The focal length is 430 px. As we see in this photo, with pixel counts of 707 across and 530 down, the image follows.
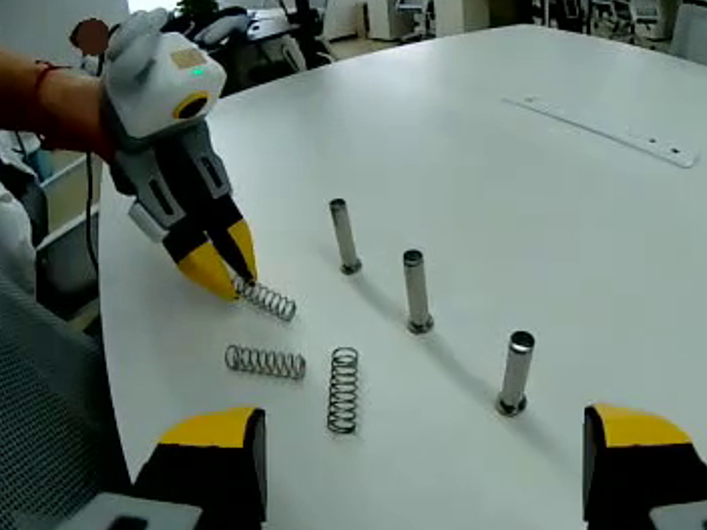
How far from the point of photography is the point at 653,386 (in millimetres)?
194

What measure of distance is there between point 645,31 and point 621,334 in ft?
16.904

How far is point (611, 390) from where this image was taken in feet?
0.663

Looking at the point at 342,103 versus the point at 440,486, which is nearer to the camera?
the point at 440,486

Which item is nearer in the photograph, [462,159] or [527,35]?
[462,159]

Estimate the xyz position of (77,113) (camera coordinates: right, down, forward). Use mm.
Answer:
(-199, -95, 237)

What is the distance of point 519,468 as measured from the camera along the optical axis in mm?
184

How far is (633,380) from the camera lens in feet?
0.662

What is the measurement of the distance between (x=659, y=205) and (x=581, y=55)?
0.613 m

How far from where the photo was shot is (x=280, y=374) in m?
0.257

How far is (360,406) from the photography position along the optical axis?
233 millimetres

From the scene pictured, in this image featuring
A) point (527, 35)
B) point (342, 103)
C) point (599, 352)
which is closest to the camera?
point (599, 352)

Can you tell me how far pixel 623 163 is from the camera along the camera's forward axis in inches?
14.84

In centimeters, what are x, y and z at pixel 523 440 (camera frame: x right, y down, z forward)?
(8.4, 9.5, 19.5)

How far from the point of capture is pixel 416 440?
0.210 metres

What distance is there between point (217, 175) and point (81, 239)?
825mm

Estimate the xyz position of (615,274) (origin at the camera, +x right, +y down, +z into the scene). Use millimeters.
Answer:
(189, 11, 267)

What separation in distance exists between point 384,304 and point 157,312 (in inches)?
7.31

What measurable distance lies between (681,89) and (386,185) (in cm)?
60.2

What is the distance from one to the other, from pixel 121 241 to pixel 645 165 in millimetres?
578

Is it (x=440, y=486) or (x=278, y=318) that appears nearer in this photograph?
(x=440, y=486)

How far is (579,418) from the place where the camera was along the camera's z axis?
0.196m

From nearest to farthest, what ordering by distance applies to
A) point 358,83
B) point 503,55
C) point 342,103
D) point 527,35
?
point 342,103
point 358,83
point 503,55
point 527,35
